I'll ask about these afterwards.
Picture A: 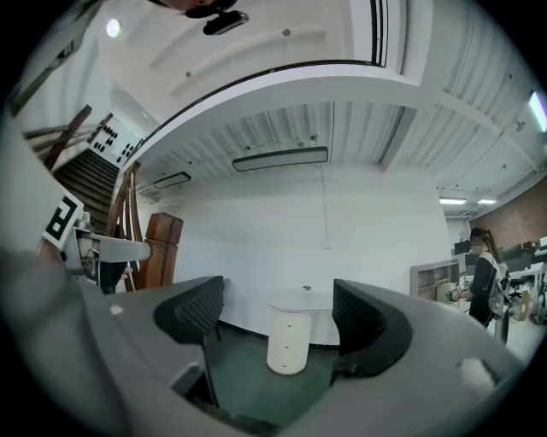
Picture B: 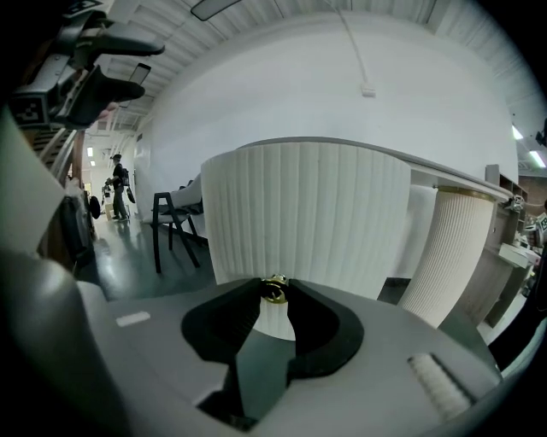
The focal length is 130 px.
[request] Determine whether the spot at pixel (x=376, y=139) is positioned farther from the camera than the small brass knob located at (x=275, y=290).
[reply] Yes
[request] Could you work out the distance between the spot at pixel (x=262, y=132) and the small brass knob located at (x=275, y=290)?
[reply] ~3.2 ft
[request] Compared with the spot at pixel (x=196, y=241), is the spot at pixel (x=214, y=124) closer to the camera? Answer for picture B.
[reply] Yes
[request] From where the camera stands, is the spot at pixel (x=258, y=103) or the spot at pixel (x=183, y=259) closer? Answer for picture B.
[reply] The spot at pixel (x=258, y=103)
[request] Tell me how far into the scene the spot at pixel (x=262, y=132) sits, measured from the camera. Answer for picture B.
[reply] ~2.7 ft
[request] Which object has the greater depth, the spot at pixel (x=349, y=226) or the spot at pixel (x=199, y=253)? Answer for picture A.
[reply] The spot at pixel (x=199, y=253)
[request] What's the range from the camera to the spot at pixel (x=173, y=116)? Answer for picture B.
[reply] ~3.8 ft
